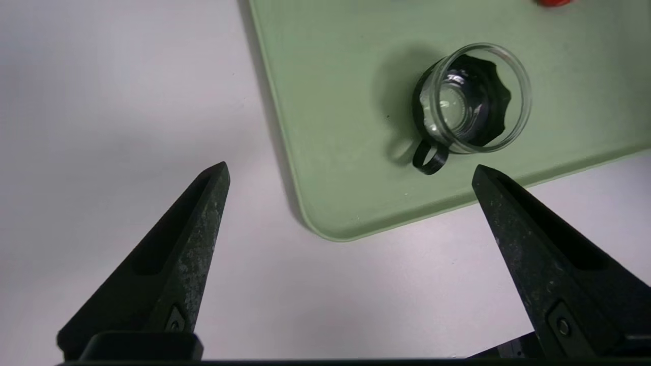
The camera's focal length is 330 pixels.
The spot at column 444, row 346 is at a depth of 11.4 in.
The spot at column 551, row 214 has a depth from the camera of 3.7 in.
Relative to the camera, the spot at column 286, row 269 sits at a depth of 10.1 in.
Measured from the camera, the spot at column 277, row 141 is 9.9 in away.
The camera is separated from the spot at column 34, row 234 by 8.7 in.
The straight-line distance between the spot at column 34, row 234 and the spot at column 126, row 101 is 4.3 in.
From the look of it, the spot at column 97, row 253 is 9.0 in from the camera.
